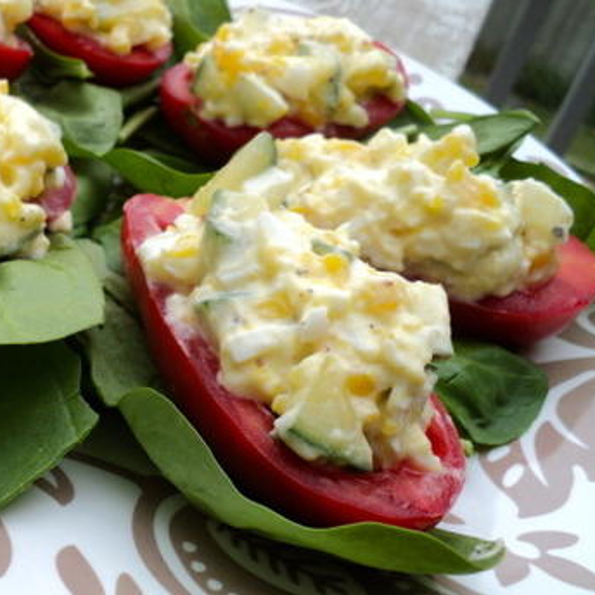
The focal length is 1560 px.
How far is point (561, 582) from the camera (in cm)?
23.5
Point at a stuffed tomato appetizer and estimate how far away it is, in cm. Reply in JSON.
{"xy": [296, 350], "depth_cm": 23.6}
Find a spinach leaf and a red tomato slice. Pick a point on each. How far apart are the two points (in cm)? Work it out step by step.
Spinach leaf: pixel (272, 524), depth ≈ 22.6 cm
Red tomato slice: pixel (255, 419), depth ≈ 23.5 cm
Gap across the image ≈ 1.5 cm
Depth gap = 23.5 − 22.6 = 0.9 cm
Total distance = √(gap across the image² + depth gap²) = √(1.5² + 0.9²) = 1.7 cm
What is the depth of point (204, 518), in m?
0.24
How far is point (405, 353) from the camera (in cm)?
23.5
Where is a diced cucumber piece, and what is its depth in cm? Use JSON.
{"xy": [324, 415], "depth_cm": 23.0}
